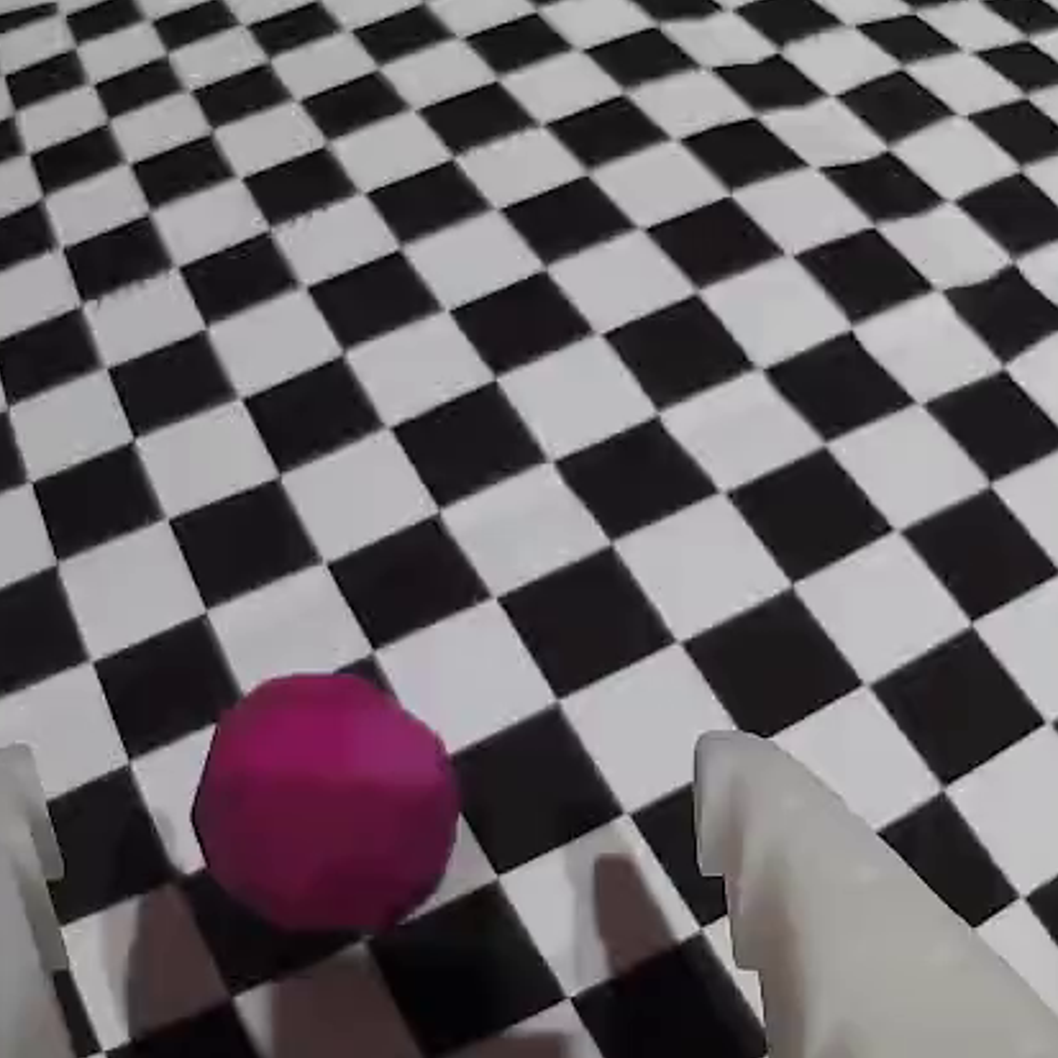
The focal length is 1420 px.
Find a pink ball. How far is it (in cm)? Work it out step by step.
Pixel: (326, 808)
Edge pixels: (195, 803), (457, 803)
Size in pixels = 457 − 195 = 262 px
True size ≈ 3.3 cm
Distance from the camera = focal length × true size / size in pixels = 1420 × 3.3 / 262 = 17.9 cm
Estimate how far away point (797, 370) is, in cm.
24.0
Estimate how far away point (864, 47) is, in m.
0.301
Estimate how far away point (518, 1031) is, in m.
0.174
